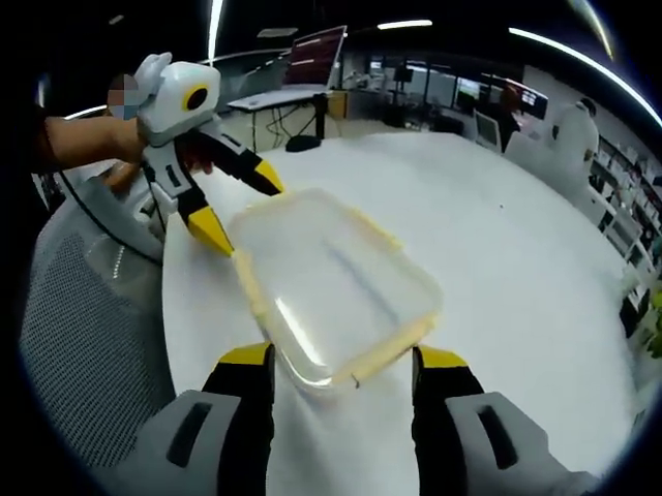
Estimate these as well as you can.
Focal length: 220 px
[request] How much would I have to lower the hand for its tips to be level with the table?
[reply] I'd estimate 2.0 inches.
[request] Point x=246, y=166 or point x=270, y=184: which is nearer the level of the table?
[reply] Point x=270, y=184 is lower.
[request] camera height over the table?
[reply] It's 7.1 inches up.
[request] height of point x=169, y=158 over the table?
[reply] It's 5.5 inches up.
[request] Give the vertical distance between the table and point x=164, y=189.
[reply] Its height is 4.8 inches.
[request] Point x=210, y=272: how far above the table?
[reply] Its height is 0.0 inches.
